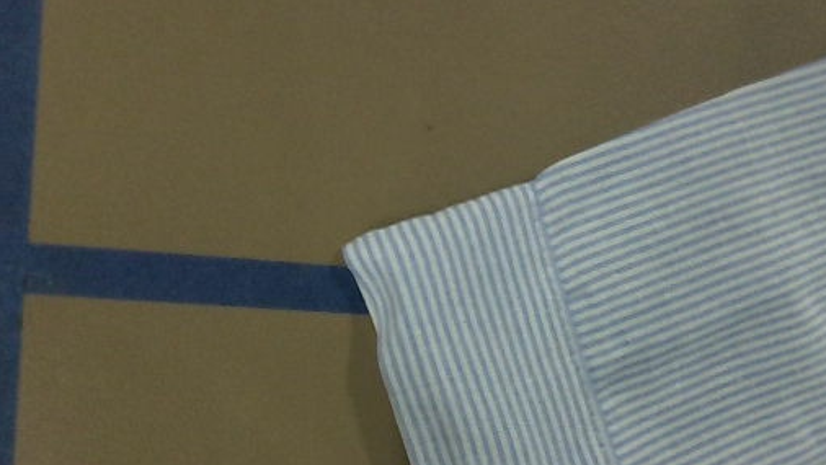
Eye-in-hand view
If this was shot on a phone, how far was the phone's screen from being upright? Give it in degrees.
80
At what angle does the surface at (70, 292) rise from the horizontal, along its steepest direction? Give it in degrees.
0
